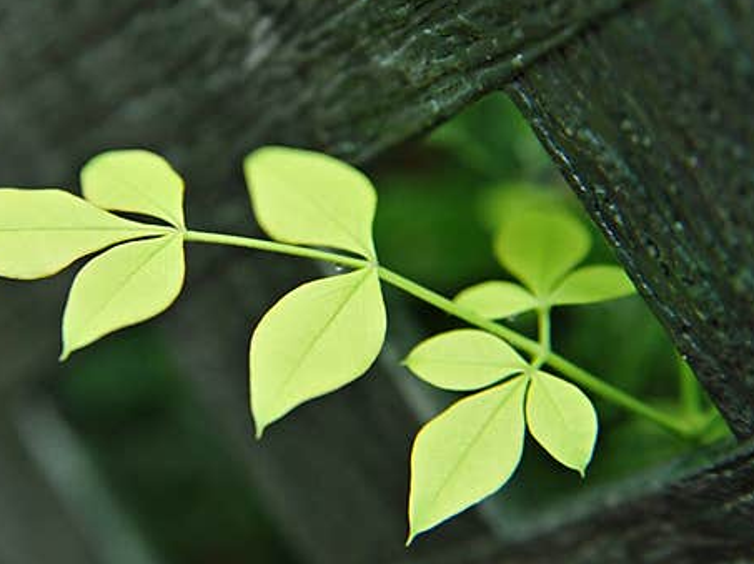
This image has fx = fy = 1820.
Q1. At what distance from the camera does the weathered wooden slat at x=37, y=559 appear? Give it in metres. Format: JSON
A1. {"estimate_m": 0.346}

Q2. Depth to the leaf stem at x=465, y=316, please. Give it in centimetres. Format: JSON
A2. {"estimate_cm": 19.6}

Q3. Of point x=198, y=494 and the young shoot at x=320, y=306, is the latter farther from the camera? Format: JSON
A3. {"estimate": false}

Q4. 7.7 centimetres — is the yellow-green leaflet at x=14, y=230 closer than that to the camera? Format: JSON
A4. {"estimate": false}

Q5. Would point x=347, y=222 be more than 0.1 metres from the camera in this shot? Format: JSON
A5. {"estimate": true}

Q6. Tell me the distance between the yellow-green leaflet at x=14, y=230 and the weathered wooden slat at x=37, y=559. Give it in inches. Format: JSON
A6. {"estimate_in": 6.6}

